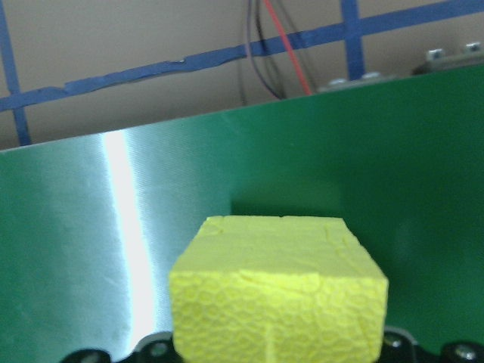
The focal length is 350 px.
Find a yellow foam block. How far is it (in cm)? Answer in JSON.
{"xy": [268, 289], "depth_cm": 10.5}
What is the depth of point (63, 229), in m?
0.18
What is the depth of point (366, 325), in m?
0.10
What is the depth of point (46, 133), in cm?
25.6
